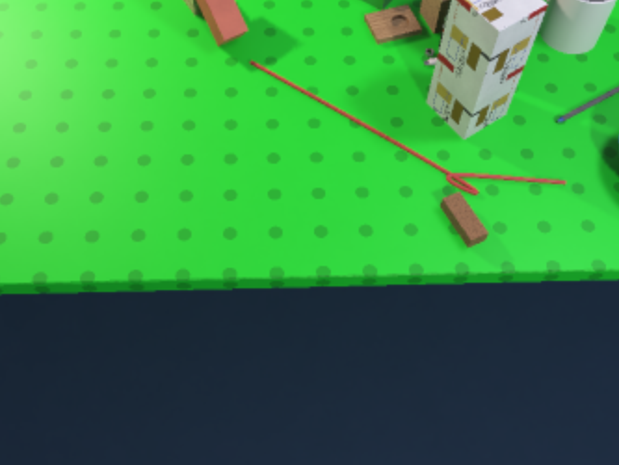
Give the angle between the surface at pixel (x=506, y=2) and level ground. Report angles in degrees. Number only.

0

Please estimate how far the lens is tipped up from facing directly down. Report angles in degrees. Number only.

30

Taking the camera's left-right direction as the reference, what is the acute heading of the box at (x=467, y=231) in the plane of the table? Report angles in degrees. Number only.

63

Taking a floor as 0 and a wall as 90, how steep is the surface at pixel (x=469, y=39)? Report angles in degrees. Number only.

90

